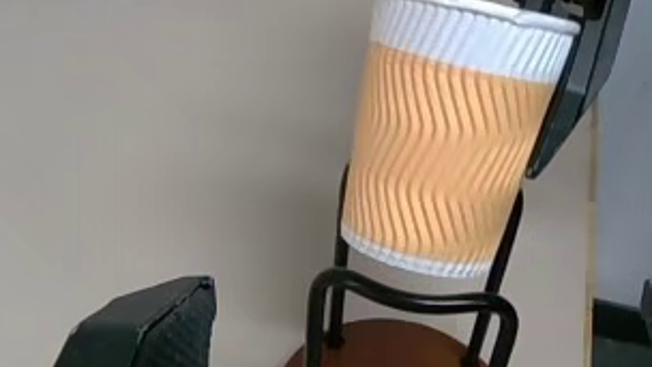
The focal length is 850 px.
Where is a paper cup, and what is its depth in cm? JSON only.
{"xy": [462, 69], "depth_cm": 24.3}
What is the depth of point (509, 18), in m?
0.234
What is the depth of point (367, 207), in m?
0.278
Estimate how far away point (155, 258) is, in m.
0.415
